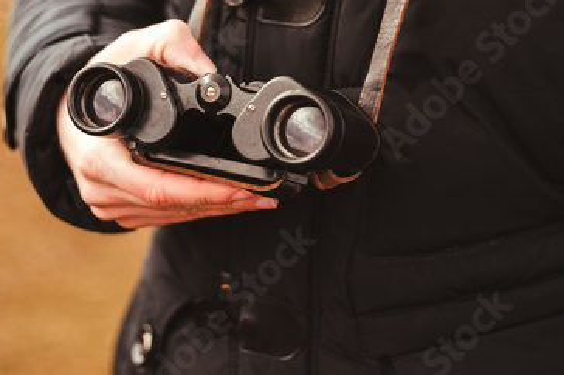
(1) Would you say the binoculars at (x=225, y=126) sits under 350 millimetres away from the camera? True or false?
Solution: false
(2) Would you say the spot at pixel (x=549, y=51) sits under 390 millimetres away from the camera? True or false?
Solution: false
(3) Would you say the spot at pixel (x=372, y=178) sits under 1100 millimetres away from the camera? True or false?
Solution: true
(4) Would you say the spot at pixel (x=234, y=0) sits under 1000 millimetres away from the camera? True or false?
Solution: true
